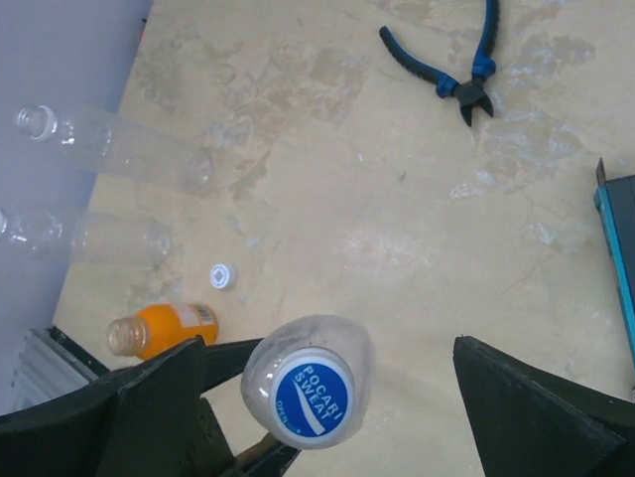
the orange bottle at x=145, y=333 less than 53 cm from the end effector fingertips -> yes
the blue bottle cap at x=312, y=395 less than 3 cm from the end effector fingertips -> yes
